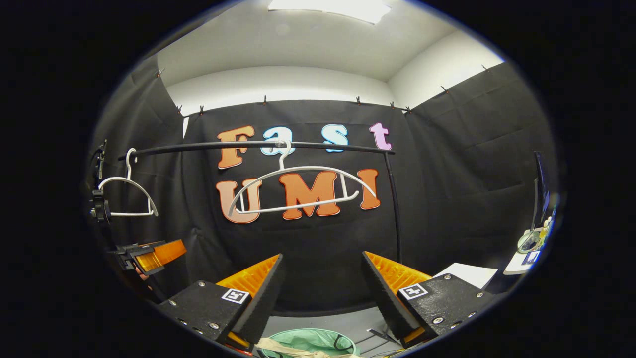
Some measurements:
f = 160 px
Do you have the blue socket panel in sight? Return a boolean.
False

